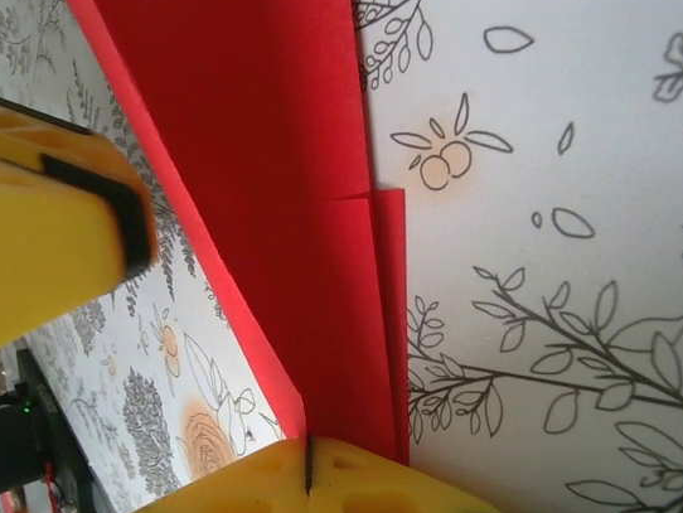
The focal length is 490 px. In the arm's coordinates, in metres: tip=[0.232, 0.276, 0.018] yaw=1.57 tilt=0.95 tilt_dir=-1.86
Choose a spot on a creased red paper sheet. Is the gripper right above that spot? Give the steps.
Creased red paper sheet: pixel (229, 67)
Going straight down, the gripper lands at: (343, 446)
Gap right in the image ~ -0.012 m
Gap up in the image ~ 0.071 m
Image right, in the arm's axes = (cos(yaw), sin(yaw)) = (cos(1.57), sin(1.57)) = (0.001, 1.000)
Image up, in the arm's axes = (-sin(yaw), cos(yaw)) = (-1.000, 0.001)
Move = gap right * image right + gap up * image up = -0.012 * (0.001, 1.000) + 0.071 * (-1.000, 0.001) = (-0.071, -0.012) m
Target = tip + move = (0.232, 0.276) + (-0.071, -0.012) = (0.161, 0.264) m
Distance to move = sqrt((-0.071)**2 + (-0.012)**2) = 0.072 m
Lined up (within 0.02 m)? 0.072 >= 0.02, so no
